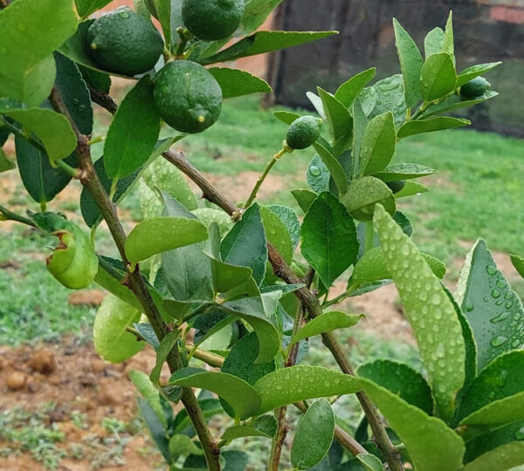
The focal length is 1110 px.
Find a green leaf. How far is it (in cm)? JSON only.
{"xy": [426, 312], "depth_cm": 48.1}
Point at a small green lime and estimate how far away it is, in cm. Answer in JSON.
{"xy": [124, 42], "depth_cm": 50.0}
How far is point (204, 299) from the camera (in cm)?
57.0
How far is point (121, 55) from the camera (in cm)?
50.2
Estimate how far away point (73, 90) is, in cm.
54.6
